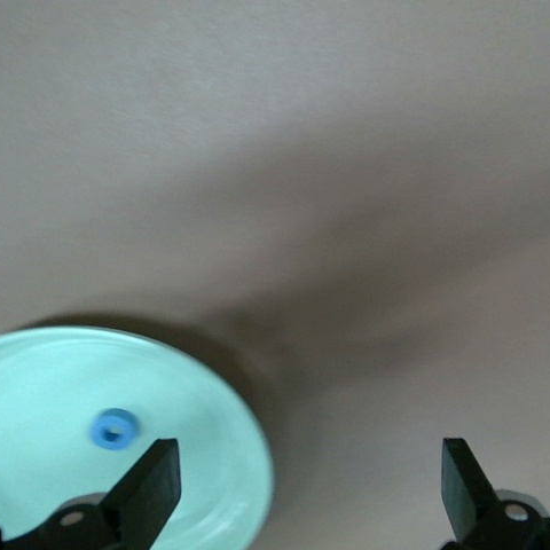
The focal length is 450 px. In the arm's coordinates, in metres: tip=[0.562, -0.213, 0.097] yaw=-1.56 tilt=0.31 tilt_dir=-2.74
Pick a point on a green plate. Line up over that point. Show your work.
Green plate: at (42, 383)
Going straight down, the gripper lands at: (300, 322)
Offset right in the picture: about -0.145 m
Offset up in the picture: about -0.020 m
Picture right, in the arm's axes = (cos(yaw), sin(yaw)) = (cos(-1.56), sin(-1.56)) = (0.011, -1.000)
Picture up, in the arm's axes = (-sin(yaw), cos(yaw)) = (1.000, 0.011)
Move = offset right * picture right + offset up * picture up = -0.145 * (0.011, -1.000) + (-0.020) * (1.000, 0.011) = (-0.022, 0.145) m
Goal = tip + move = (0.562, -0.213) + (-0.022, 0.145) = (0.540, -0.068) m
Distance to move = sqrt((-0.022)^2 + 0.145^2) = 0.147 m
Lined up already (within 0.02 m)? 0.147 >= 0.02, so no
